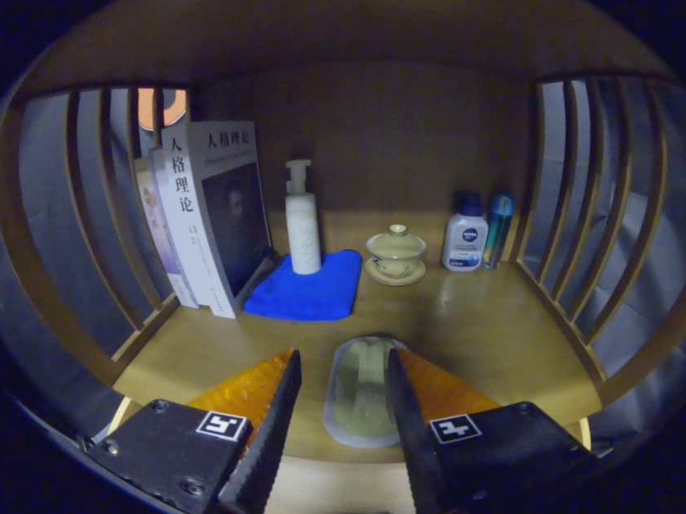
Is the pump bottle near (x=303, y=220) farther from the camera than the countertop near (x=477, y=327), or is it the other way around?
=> It would be the pump bottle.
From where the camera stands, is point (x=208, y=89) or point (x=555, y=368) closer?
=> Going with point (x=555, y=368).
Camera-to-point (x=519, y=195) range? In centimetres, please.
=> Roughly 32.7 cm.
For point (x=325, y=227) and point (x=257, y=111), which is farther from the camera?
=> Point (x=325, y=227) is farther.
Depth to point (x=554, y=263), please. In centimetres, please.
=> I'd say 28.4 cm.
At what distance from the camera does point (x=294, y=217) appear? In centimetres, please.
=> Estimated at 34.5 cm.
